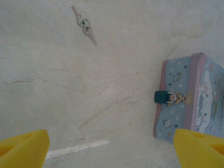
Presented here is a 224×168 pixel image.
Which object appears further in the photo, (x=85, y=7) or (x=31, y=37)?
(x=85, y=7)

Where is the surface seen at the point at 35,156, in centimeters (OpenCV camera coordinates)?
(-4.3, 4.1, 7.8)

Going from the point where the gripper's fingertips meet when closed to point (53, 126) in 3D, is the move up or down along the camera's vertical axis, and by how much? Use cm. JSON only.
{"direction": "down", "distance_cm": 1.9}

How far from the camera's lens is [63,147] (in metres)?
0.182

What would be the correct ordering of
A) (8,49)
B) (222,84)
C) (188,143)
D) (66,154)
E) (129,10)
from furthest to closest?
1. (222,84)
2. (129,10)
3. (66,154)
4. (8,49)
5. (188,143)

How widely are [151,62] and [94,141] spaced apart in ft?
0.611

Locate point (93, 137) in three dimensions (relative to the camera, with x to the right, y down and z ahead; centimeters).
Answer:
(-2.5, 8.0, 20.6)

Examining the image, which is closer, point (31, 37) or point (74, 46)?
point (31, 37)

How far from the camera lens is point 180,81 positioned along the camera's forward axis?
10.01 inches

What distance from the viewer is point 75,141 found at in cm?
19.1

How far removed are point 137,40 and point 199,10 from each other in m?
0.286

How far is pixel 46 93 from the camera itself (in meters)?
0.172

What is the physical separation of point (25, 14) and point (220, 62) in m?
0.577

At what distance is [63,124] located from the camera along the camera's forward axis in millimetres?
182

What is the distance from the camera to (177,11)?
336 mm

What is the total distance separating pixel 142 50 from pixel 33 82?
0.197 metres

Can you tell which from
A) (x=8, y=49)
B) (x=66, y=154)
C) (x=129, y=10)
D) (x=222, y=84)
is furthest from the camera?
(x=222, y=84)

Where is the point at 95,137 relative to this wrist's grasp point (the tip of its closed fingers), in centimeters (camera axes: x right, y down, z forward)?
(-2.3, 4.6, 11.5)

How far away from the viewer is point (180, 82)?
0.828ft

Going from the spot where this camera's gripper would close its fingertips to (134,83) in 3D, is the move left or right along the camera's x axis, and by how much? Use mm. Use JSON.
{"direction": "right", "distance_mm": 44}

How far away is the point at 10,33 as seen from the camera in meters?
0.153

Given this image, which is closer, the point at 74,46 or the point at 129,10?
the point at 74,46

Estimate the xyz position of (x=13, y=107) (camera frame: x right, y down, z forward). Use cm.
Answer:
(-10.8, 2.5, 15.3)

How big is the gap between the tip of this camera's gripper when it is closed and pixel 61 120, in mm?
111

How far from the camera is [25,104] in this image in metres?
0.159

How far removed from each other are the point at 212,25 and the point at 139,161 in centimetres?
47.6

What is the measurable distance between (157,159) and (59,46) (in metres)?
0.286
